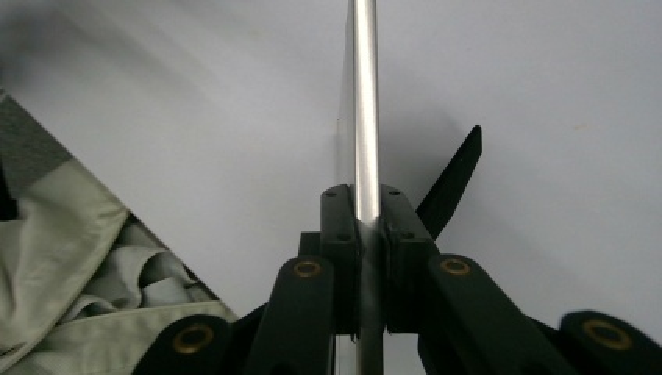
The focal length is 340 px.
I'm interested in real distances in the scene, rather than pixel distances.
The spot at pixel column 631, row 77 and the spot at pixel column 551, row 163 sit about 8.3 centimetres from each other.
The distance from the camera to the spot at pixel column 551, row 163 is 23.3 centimetres.
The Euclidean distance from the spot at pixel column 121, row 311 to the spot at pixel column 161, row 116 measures 15.3 centimetres.
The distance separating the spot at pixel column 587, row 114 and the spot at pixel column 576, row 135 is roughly 1.7 centimetres.
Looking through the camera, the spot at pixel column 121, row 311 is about 25.6 centimetres away.
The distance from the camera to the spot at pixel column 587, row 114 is 23.5 centimetres.
